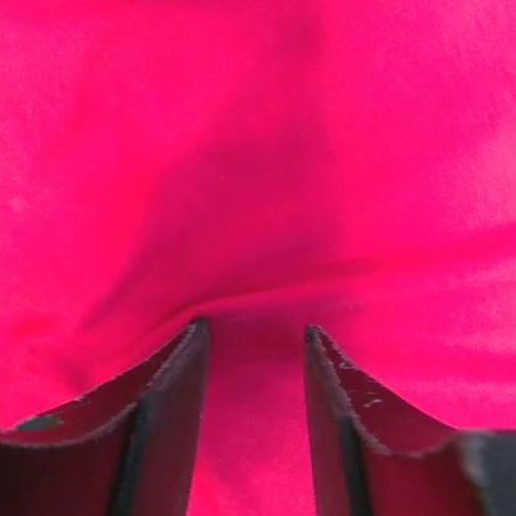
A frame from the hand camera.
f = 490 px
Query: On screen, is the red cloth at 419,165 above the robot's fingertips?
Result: Yes.
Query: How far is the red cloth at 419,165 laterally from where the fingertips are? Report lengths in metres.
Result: About 0.049 metres right.
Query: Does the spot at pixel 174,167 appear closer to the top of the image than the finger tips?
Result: Yes.
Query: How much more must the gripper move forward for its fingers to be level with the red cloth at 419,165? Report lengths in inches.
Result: Something like 1.5 inches.
